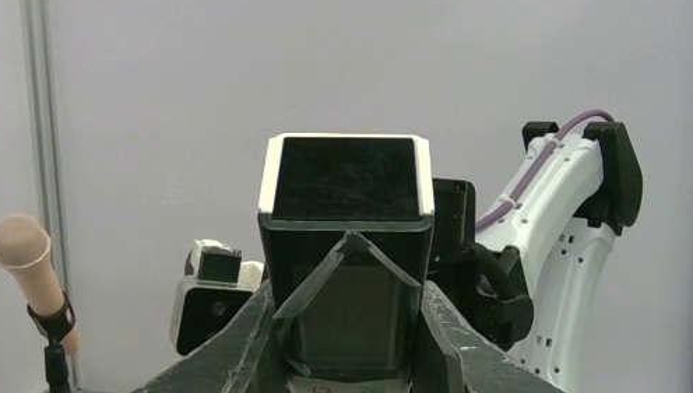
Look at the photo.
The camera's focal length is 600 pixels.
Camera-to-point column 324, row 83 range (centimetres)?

~89.9 cm.

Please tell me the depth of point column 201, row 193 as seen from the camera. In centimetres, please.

~96.4 cm.

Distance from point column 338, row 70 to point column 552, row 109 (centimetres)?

~30.9 cm.

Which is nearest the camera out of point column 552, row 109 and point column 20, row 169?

Point column 552, row 109.

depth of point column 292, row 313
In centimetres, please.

~11.5 cm.

